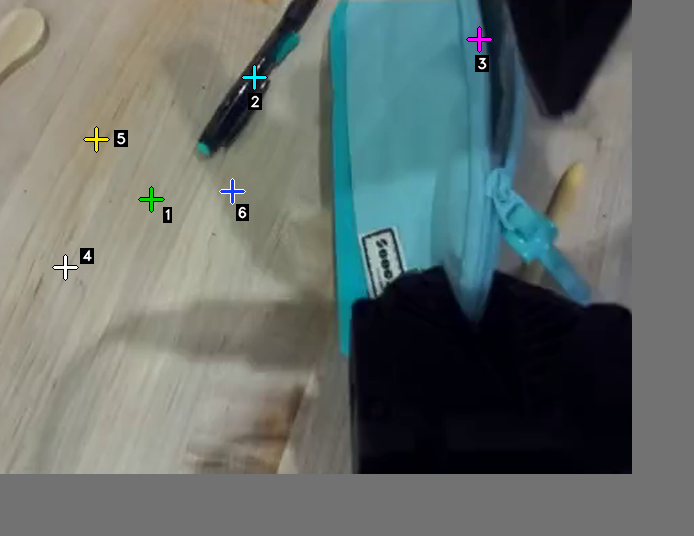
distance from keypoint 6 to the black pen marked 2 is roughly 6.8cm
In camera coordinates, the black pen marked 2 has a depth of 28.4cm.
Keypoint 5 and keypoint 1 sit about 4.7cm from each other.
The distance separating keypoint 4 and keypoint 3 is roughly 22.4cm.
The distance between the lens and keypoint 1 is 27.1cm.
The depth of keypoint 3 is 17.9cm.
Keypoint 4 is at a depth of 26.0cm.
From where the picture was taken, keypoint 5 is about 27.8cm away.
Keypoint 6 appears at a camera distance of 27.4cm.
